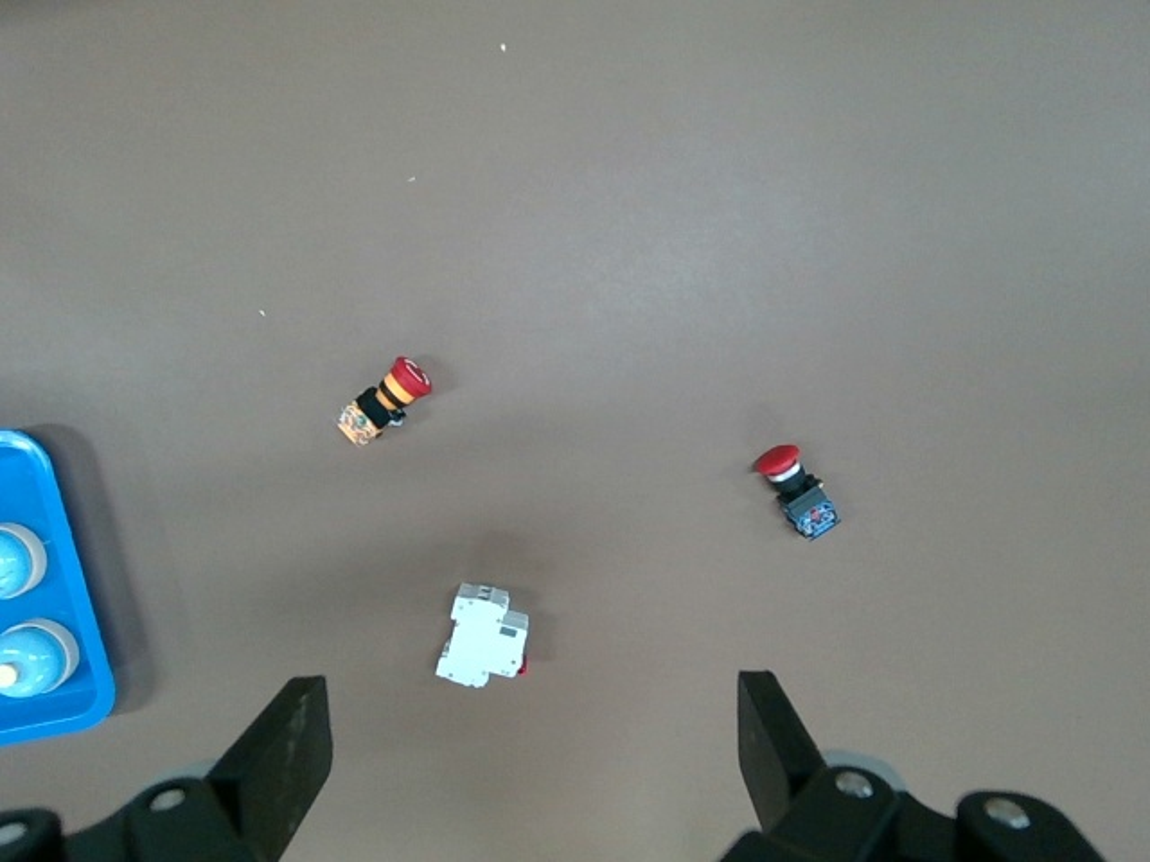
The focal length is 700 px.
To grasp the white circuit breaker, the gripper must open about 6 centimeters.
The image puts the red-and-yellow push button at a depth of 56 centimeters.
